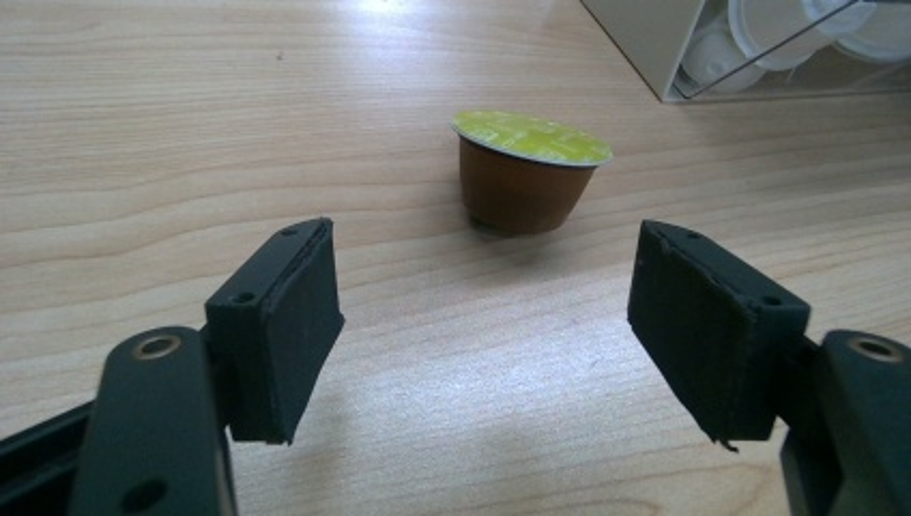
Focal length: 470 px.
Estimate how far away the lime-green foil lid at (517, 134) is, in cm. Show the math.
Real size ≈ 5.2 cm
Edges: (453, 119), (611, 158)
Size in pixels = √((611 − 453)² + (158 − 119)²) = 163 px
Distance from the camera = focal length × real size / size in pixels = 470 × 5.2 / 163 = 15.0 cm
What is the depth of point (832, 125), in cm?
25.3
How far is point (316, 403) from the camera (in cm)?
12.6
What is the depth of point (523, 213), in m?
0.150
